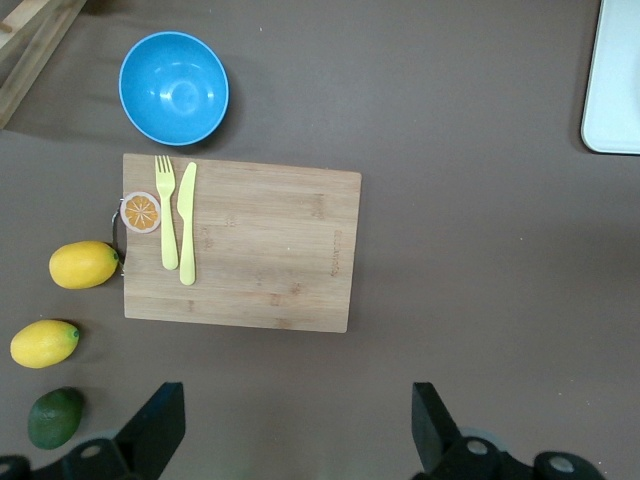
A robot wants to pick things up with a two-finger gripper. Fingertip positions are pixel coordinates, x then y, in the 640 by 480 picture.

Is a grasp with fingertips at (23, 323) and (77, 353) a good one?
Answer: Yes

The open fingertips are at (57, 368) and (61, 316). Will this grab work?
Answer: Yes

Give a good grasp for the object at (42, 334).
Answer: [[29, 316], [68, 364]]

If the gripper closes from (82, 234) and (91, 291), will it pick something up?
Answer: Yes

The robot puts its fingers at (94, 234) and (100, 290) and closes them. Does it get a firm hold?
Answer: Yes

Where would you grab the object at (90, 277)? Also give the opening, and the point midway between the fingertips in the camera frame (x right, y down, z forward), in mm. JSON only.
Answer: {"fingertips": [[81, 234], [95, 291]], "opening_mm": 82, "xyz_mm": [-326, 26, 534]}

